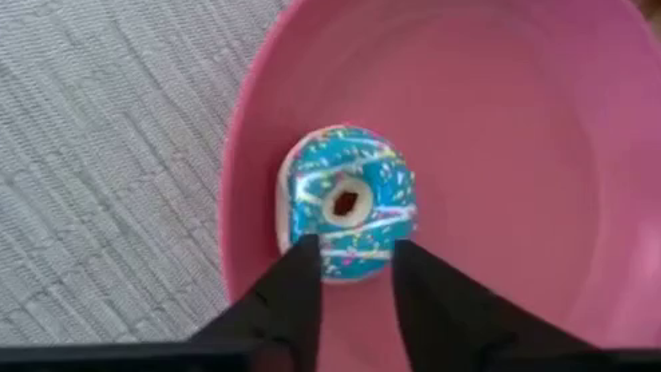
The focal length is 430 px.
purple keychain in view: no
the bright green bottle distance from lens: not found
the spot at (125, 30) range from camera: 130 mm
farthest of the spot at (431, 143) and the blue donut: the spot at (431, 143)
camera depth of the spot at (167, 214): 135 mm
